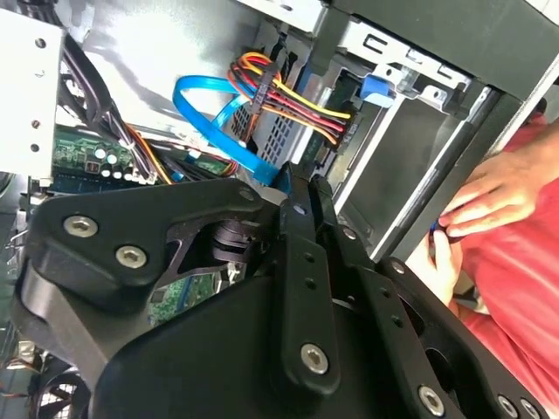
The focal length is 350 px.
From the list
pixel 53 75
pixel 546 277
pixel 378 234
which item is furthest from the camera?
pixel 546 277

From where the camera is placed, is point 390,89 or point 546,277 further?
point 546,277

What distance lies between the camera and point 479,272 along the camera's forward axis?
0.780 meters

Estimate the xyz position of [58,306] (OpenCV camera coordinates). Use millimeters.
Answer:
(-42, 19, 65)

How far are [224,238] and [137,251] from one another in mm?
40

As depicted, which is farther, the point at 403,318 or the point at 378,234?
the point at 378,234

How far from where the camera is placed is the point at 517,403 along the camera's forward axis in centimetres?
7.8

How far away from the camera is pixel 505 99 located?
0.185 metres

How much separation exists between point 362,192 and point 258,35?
0.507 ft

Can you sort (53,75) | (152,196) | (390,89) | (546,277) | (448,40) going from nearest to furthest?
(152,196), (53,75), (448,40), (390,89), (546,277)

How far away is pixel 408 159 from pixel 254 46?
0.508ft

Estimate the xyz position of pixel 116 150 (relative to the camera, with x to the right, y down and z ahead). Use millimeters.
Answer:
(-136, -49, 292)

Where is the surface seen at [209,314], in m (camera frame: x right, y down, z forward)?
(-0.014, 0.022, 0.070)

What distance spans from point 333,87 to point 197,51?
156 mm

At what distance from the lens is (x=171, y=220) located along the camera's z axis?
84 millimetres

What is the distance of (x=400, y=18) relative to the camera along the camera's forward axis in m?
0.141

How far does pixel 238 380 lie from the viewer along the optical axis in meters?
0.060

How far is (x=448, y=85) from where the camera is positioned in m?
0.174

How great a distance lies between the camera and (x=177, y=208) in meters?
0.089

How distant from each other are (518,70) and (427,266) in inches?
14.41

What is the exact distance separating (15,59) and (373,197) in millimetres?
227

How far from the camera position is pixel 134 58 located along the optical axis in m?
0.271

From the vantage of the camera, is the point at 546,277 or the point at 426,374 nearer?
the point at 426,374
